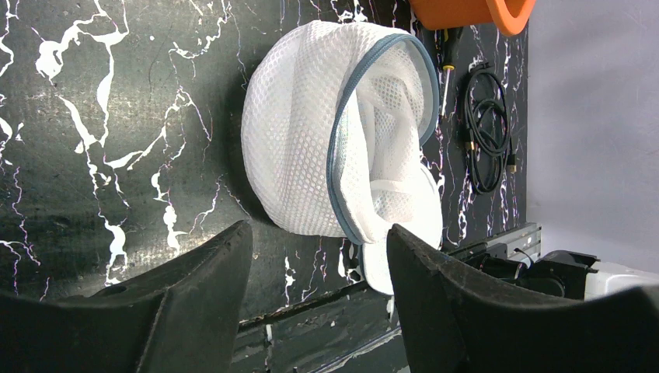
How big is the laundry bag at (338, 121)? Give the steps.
Physical span ≈ 14.3 cm
Edges: (318, 235), (357, 22)
Apparent span = √((357 - 318)² + (235 - 22)²) = 217 px
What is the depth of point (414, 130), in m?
0.292
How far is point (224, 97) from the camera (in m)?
0.250
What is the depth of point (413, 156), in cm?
29.6
